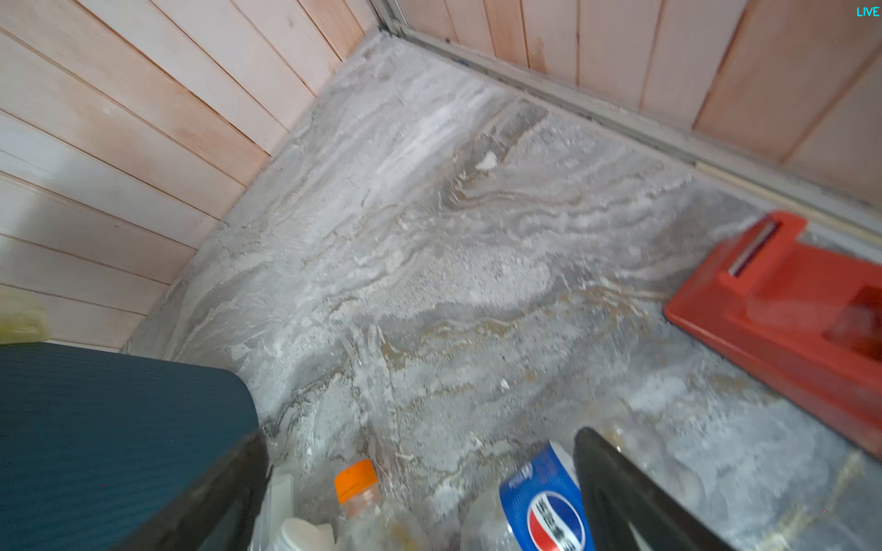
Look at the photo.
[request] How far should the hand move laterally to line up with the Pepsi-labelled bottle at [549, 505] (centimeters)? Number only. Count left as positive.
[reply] -6.8
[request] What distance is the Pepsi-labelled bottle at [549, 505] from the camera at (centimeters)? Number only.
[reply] 15.8
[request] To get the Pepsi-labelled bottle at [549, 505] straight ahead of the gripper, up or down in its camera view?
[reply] down
